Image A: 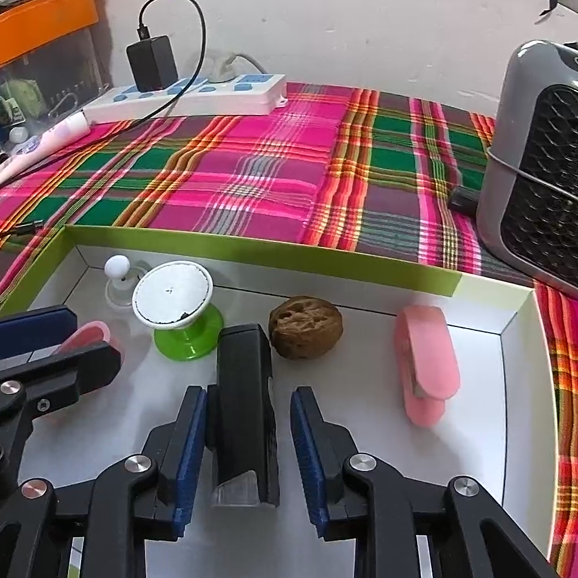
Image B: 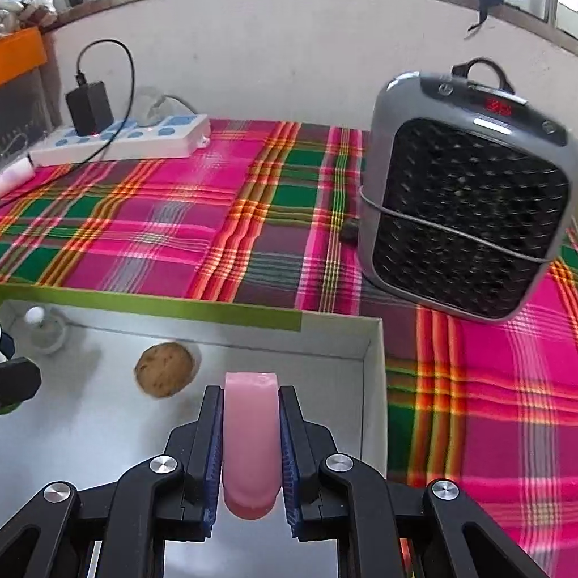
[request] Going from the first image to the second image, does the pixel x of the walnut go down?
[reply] yes
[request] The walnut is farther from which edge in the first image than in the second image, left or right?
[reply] left
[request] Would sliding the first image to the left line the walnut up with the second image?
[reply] yes
